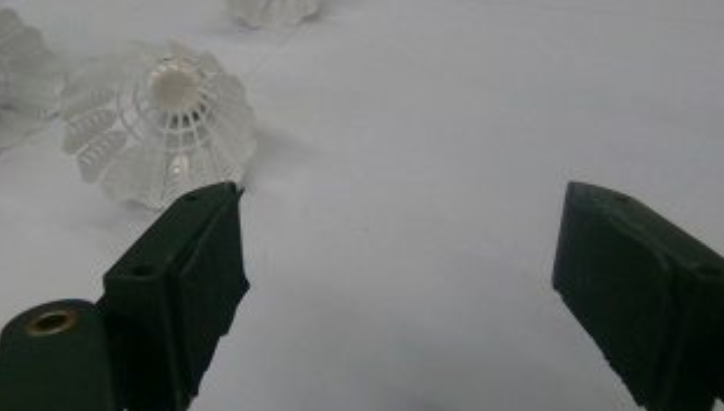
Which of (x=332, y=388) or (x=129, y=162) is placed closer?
(x=332, y=388)

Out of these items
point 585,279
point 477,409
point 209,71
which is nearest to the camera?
point 585,279

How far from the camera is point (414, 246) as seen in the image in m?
0.167

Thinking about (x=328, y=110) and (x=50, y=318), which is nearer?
(x=50, y=318)

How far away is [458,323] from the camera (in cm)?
14.6

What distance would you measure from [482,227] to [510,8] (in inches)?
6.22

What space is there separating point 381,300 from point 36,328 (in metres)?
0.103

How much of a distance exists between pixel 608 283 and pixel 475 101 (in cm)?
14.5

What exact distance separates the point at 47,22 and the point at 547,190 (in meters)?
0.322

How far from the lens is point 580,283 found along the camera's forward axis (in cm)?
9.2

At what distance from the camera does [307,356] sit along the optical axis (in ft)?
0.471

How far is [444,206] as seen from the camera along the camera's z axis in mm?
177

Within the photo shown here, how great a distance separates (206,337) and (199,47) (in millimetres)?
234

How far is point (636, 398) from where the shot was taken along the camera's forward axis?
0.256ft

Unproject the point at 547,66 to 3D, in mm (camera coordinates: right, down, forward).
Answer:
(84, -63, 230)

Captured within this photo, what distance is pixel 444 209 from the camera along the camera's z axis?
177mm

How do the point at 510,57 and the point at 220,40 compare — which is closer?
the point at 510,57

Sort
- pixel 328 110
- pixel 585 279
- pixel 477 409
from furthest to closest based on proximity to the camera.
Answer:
pixel 328 110 > pixel 477 409 > pixel 585 279

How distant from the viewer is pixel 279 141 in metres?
0.212

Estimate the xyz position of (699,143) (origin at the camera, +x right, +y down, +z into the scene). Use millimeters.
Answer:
(125, -23, 187)

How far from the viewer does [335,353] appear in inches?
5.63

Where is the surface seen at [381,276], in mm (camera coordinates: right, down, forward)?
(6, 22, 160)

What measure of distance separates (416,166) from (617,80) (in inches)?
4.00
